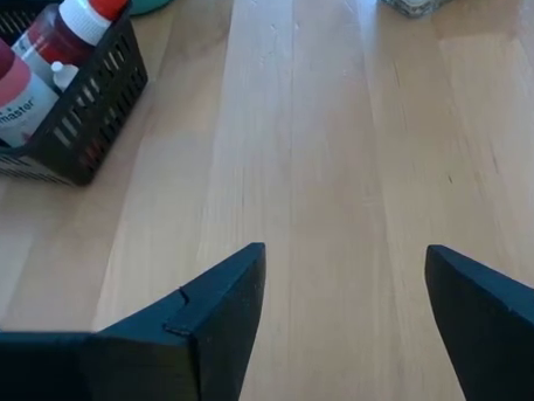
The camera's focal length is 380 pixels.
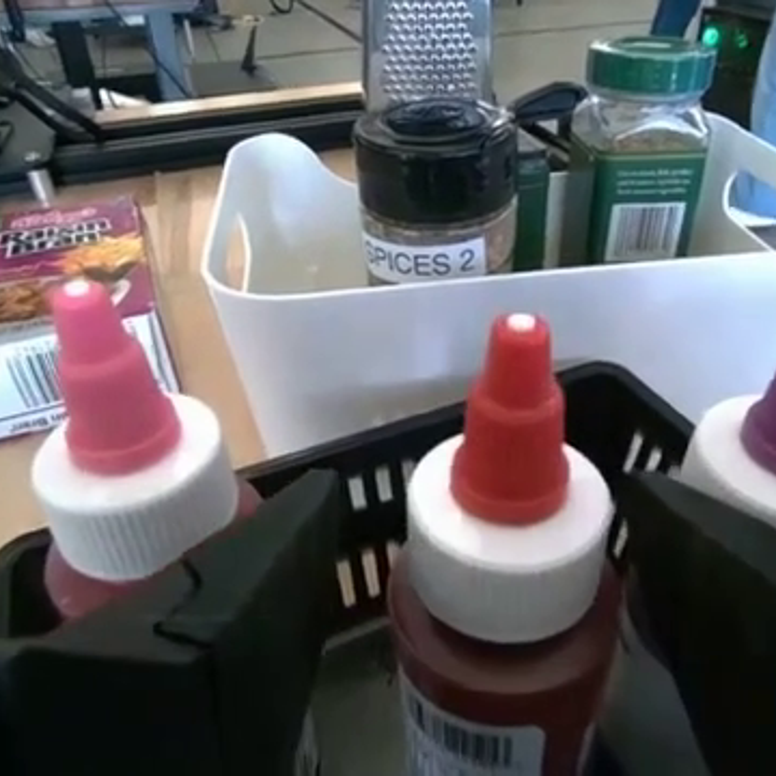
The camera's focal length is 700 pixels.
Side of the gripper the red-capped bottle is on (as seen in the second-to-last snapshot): left
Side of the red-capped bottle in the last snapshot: right.
